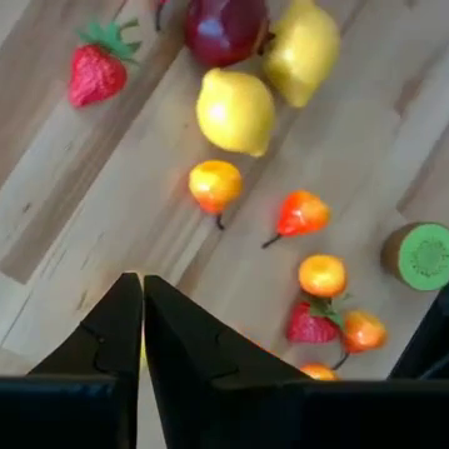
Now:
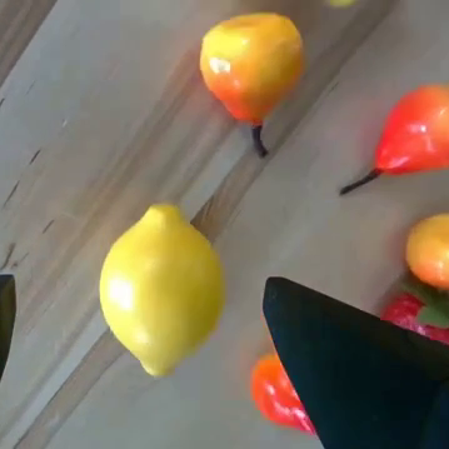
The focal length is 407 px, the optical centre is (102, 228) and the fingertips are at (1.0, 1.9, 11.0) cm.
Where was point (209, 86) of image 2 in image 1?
[195, 196]
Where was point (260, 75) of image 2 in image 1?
[223, 193]
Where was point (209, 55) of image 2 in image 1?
[195, 182]
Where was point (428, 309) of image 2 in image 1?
[312, 308]
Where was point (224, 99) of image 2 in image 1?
[201, 202]
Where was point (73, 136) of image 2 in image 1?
[120, 225]
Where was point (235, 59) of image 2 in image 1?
[210, 185]
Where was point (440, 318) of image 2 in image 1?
[319, 312]
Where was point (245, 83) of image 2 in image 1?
[215, 196]
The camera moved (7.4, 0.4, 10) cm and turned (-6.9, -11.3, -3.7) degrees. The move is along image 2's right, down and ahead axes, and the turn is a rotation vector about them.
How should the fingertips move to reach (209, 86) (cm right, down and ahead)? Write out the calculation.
In image 1: (195, 196)
Lens distortion: small
With the camera's turn undone = (195, 196) rotated by (6.9, 11.3, 3.7) degrees = (291, 151)
Shift in x = 291 - 209 = 82 px
Pixels from centre = 291 - 102 = 189 px
Depth = (focal length × move right - pixels from centre × move ahead) / shift = (407 × 7.4 - 189 × 10) / 82 = (3011.8 - 1890) / 82 = 1121.8 / 82 = 13.7 cm
Right of the camera = (x - centre x) × depth / focal length = (209 - 102) × 13.7 / 407 = 3.6 cm
Down from the camera = (y - centre y) × depth / focal length = (86 - 228) × 13.7 / 407 = -4.8 cm
Offset = (right, down, depth) - fingertips = (3.6, -4.8, 13.7) - (1.0, 1.9, 11.0) = (2.6, -6.7, 2.7) cm
Between the fingers? no
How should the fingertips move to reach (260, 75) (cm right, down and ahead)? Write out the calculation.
In image 1: (223, 193)
Lens distortion: small
With the camera's turn undone = (223, 193) rotated by (6.9, 11.3, 3.7) degrees = (324, 149)
Shift in y = 149 - 75 = 74 px
Pixels from centre = 149 - 228 = -79 px
Depth = (focal length × move down - pixels from centre × move ahead) / shift = (407 × 0.4 - (-79) × 10) / 74 = (162.8 - (-790)) / 74 = 952.8 / 74 = 12.9 cm
Right of the camera = (x - centre x) × depth / focal length = (260 - 102) × 12.9 / 407 = 5.0 cm
Down from the camera = (y - centre y) × depth / focal length = (75 - 228) × 12.9 / 407 = -4.8 cm
Offset = (right, down, depth) - fingertips = (5.0, -4.8, 12.9) - (1.0, 1.9, 11.0) = (4.0, -6.7, 1.9) cm
Between the fingers? no
